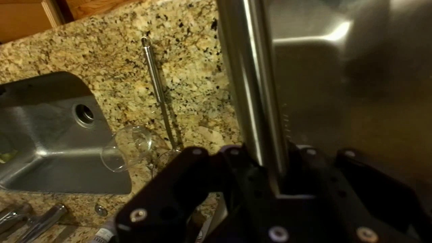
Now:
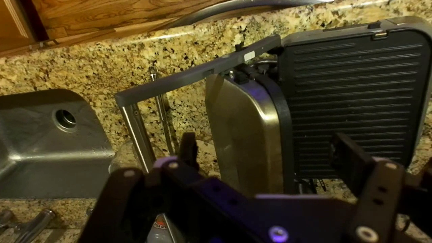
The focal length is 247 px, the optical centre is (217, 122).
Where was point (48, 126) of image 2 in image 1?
[69, 122]
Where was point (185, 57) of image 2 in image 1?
[180, 24]
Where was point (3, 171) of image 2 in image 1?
[29, 165]
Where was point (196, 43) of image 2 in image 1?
[191, 5]
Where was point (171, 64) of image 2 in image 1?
[166, 35]
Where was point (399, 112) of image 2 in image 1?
out of view
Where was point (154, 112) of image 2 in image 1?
[152, 93]
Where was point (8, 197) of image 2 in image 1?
[28, 189]
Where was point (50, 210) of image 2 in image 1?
[63, 205]
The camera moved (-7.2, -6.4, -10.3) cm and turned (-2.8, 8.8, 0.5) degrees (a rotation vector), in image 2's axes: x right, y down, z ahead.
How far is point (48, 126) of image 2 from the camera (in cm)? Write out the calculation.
Same point in image 1: (69, 122)
Lens distortion: small
Without the rotation = (69, 122) rotated by (2.8, -8.8, -0.5) degrees = (11, 111)
Parallax in x = 11 - 48 = -37 px
Pixels from centre = 11 - 217 = -206 px
Depth = (focal length * move right - pixels from centre * move ahead) / parallax = (247 * (-7.2) - (-206) * (-10.3)) / (-37) = (-1778.4 - 2121.8) / (-37) = -3900.2 / (-37) = 105.4 cm
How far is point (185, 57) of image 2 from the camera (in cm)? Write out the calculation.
Same point in image 1: (180, 24)
Lens distortion: small
Without the rotation = (180, 24) rotated by (2.8, -8.8, -0.5) degrees = (138, 6)
Parallax in y = 6 - 57 = -51 px
Pixels from centre = 6 - 122 = -116 px
Depth = (focal length * move down - pixels from centre * move ahead) / parallax = (247 * (-6.4) - (-116) * (-10.3)) / (-51) = (-1580.8 - 1194.8) / (-51) = -2775.6 / (-51) = 54.4 cm
